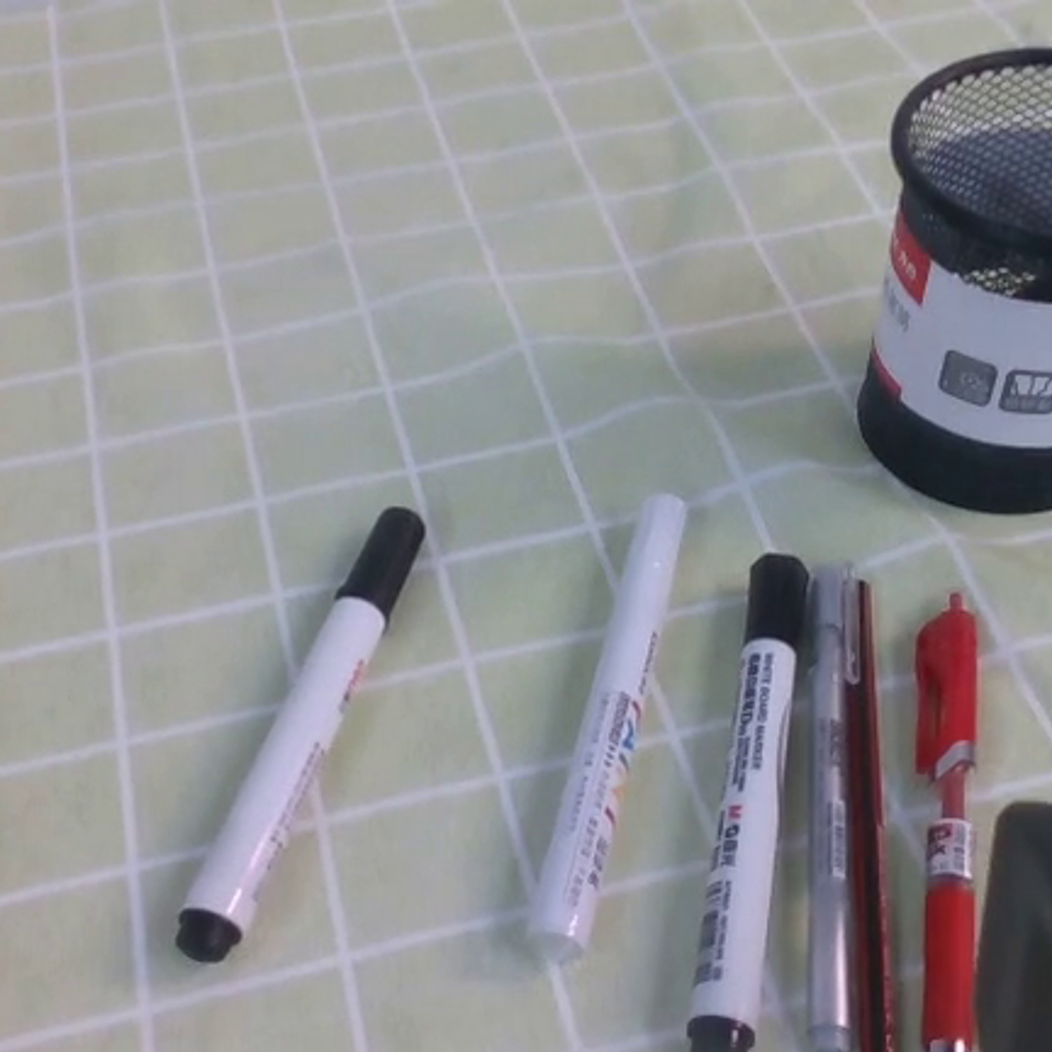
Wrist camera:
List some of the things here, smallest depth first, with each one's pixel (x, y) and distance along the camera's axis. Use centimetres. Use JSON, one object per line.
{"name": "white marker", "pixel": [220, 907], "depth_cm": 34.8}
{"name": "white marker", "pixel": [563, 907], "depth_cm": 36.0}

